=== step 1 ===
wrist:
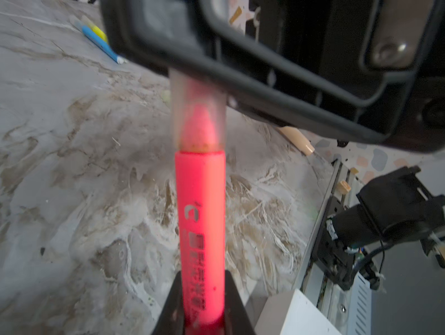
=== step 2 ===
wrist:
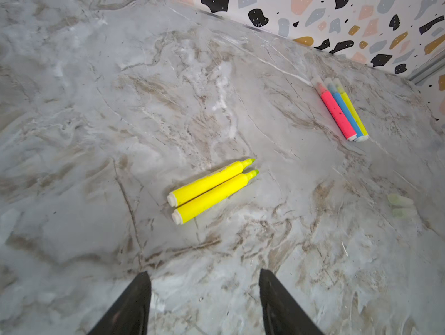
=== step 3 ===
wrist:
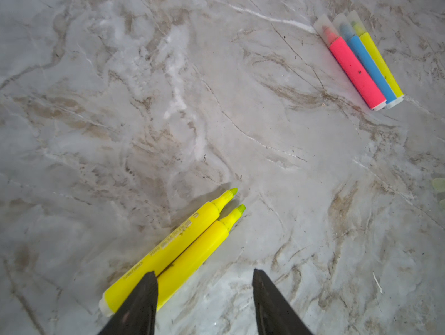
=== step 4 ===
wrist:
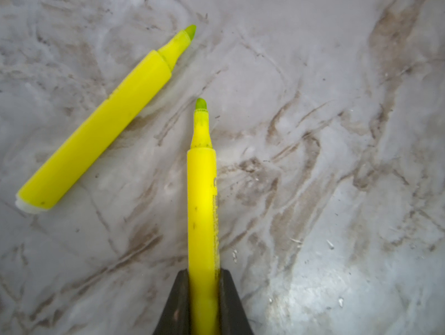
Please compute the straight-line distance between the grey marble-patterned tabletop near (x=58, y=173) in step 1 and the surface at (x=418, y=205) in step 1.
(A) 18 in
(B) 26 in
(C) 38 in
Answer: (A) 18 in
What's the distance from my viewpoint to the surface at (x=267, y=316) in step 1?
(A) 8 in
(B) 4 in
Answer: (A) 8 in
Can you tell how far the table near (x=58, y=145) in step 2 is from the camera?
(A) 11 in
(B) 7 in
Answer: (B) 7 in
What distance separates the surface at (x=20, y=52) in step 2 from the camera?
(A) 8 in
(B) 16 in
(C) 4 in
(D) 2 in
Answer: (A) 8 in
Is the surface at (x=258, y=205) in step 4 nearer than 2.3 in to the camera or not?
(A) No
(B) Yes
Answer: (A) No
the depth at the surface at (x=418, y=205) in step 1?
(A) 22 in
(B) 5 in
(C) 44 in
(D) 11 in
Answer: (D) 11 in
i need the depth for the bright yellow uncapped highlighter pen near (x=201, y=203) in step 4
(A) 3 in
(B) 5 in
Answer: (A) 3 in
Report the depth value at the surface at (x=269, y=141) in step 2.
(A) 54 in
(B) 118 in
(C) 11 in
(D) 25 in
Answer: (C) 11 in
